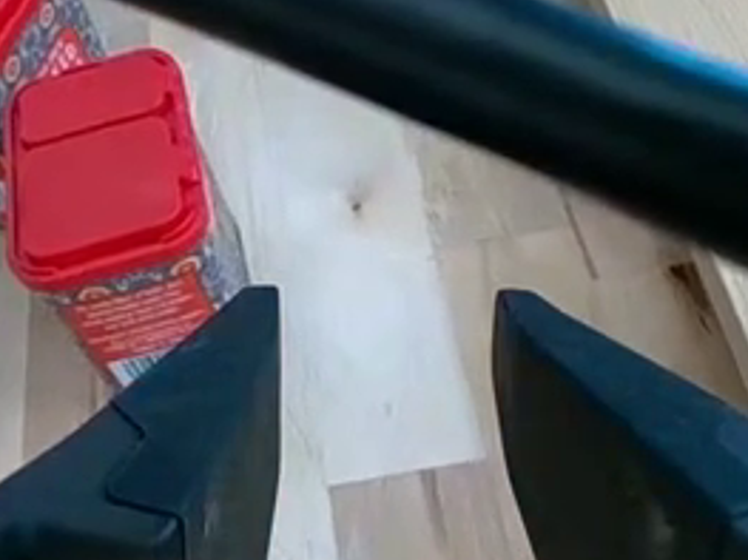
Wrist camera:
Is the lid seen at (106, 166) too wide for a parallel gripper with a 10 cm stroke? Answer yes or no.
No.
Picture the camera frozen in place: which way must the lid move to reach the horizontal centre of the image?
Right.
